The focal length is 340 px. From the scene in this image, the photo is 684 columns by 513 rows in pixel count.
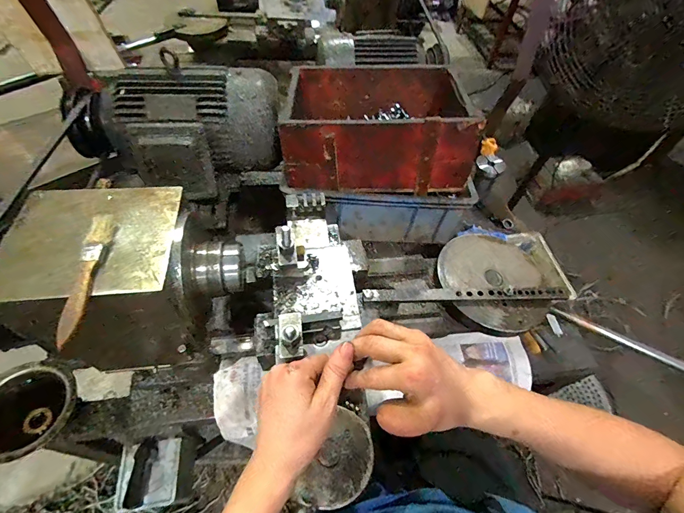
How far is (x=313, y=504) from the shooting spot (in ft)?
1.195

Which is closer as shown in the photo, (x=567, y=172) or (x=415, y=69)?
(x=415, y=69)

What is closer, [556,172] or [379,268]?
[379,268]

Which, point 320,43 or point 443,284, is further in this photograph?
point 320,43

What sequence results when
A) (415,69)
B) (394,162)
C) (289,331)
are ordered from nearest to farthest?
(289,331) < (394,162) < (415,69)

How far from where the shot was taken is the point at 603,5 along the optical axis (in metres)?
1.739

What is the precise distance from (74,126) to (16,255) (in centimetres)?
36.9

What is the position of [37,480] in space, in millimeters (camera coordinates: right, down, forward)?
(-1034, 763, 1168)

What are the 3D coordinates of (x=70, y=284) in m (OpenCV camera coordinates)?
(-0.279, 0.029, 0.353)

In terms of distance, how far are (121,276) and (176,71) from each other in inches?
17.43

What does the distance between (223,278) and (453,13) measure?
1.306 metres

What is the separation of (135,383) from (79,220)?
30.5 centimetres

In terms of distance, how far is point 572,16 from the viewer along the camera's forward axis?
197.6 centimetres

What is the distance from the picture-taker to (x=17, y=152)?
1.783 m

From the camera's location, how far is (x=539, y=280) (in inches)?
23.07

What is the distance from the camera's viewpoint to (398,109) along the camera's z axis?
78.7 cm

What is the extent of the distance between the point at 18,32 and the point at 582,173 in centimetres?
235.8

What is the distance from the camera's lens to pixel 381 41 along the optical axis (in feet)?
2.924

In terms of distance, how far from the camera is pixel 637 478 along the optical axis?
11.57 inches

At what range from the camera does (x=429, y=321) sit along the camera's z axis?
0.550 meters

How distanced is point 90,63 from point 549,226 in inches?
91.56

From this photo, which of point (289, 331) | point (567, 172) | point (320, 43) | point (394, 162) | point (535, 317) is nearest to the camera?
point (289, 331)

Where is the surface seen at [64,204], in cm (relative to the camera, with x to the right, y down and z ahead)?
(-33.5, -6.3, 41.4)
